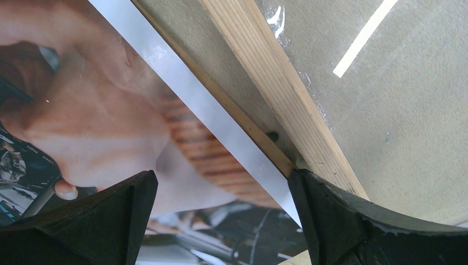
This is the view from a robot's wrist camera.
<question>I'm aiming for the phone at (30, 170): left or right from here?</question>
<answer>left</answer>
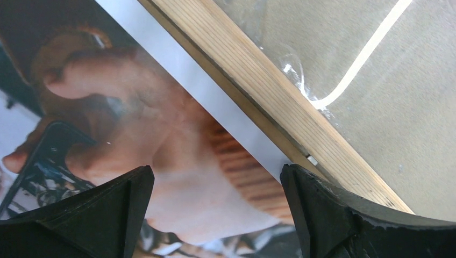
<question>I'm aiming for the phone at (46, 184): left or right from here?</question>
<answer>left</answer>
